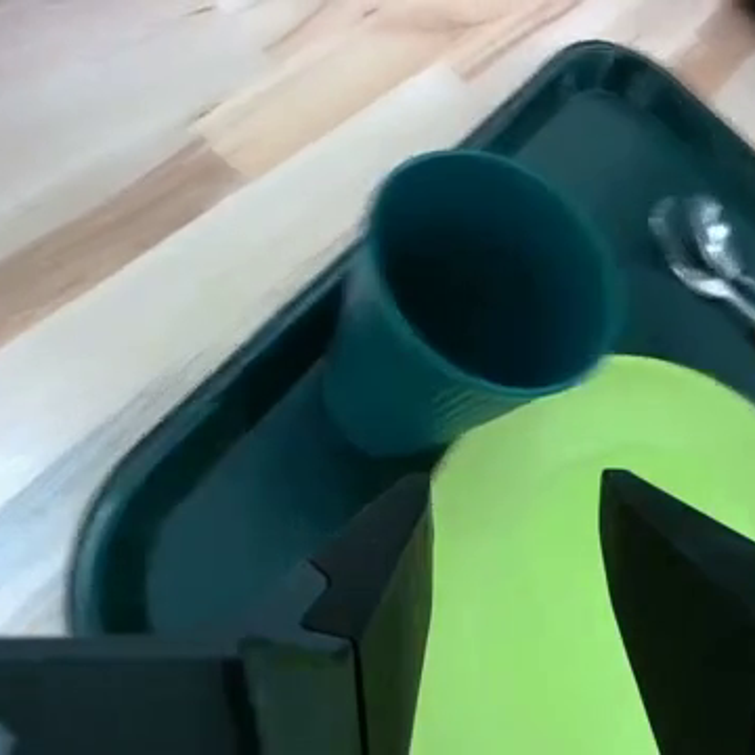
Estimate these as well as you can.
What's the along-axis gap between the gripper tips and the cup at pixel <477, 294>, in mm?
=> The forward offset of the cup at pixel <477, 294> from the gripper's fingertips along the approach axis is 166 millimetres.
